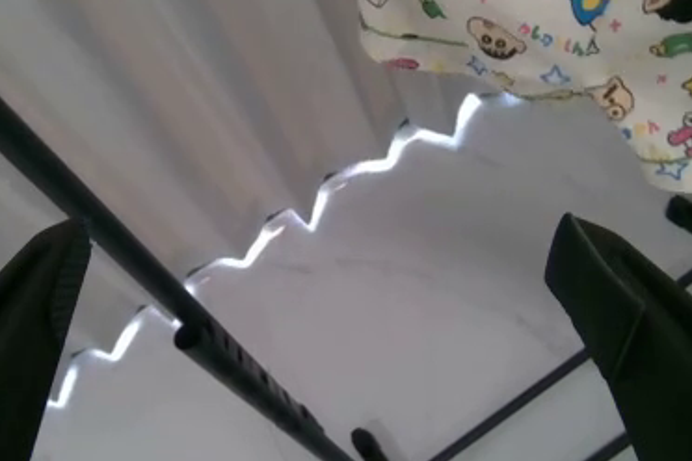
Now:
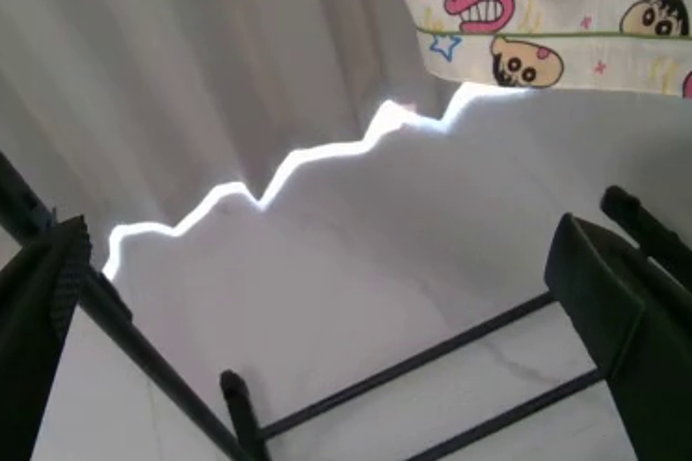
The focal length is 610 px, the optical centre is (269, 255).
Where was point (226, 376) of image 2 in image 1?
[356, 434]
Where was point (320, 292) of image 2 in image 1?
[421, 335]
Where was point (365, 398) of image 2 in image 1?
[492, 434]
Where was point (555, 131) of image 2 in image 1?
[607, 144]
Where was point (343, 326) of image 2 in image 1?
[451, 365]
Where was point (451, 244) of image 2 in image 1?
[534, 271]
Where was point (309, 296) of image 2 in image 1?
[411, 340]
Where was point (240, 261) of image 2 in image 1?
[335, 314]
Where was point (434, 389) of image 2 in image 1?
[555, 416]
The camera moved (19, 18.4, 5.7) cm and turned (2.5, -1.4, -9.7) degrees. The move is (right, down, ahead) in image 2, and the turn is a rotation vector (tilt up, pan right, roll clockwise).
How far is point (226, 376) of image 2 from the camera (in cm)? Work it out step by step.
In image 1: (356, 434)
Lens distortion: small
Without the rotation = (356, 434) rotated by (-2.5, 1.4, 9.7) degrees = (338, 477)
Parallax in x = 338 - 226 = 112 px
Pixels from centre = 338 - 269 = 69 px
Depth = (focal length * move right - pixels from centre * move ahead) / parallax = (610 * 19 - 69 * 5.7) / 112 = (11590 - 393.3) / 112 = 11196.7 / 112 = 100.0 cm
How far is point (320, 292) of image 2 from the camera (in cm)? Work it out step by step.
In image 1: (421, 335)
Lens distortion: small
Without the rotation = (421, 335) rotated by (-2.5, 1.4, 9.7) degrees = (420, 389)
Parallax in x = 420 - 320 = 100 px
Pixels from centre = 420 - 269 = 151 px
Depth = (focal length * move right - pixels from centre * move ahead) / parallax = (610 * 19 - 151 * 5.7) / 100 = (11590 - 860.7) / 100 = 10729.3 / 100 = 107.3 cm
